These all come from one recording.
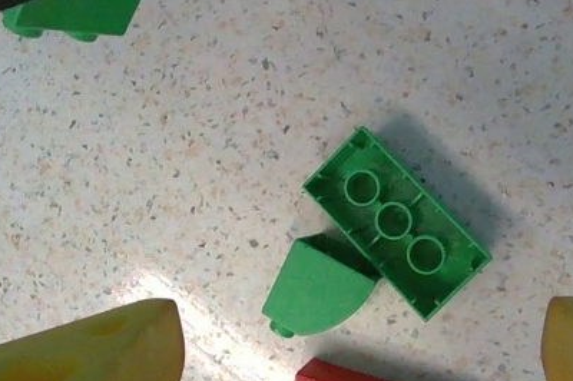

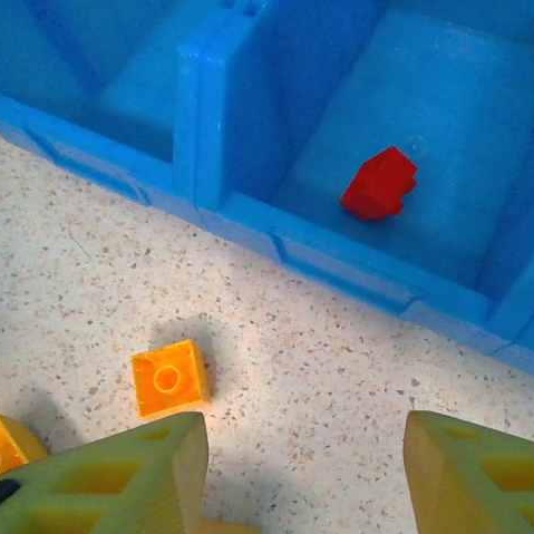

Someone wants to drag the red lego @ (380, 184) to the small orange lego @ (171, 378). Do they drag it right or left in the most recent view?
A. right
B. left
B
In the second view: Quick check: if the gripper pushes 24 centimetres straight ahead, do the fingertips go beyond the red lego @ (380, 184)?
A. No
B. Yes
B
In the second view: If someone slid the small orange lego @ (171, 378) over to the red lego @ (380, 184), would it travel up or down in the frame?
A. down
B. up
B
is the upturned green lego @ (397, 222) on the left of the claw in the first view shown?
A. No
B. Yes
A
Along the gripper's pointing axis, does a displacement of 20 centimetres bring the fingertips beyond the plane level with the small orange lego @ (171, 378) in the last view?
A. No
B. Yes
B
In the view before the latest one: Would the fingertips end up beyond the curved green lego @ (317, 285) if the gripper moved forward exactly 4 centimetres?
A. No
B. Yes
A
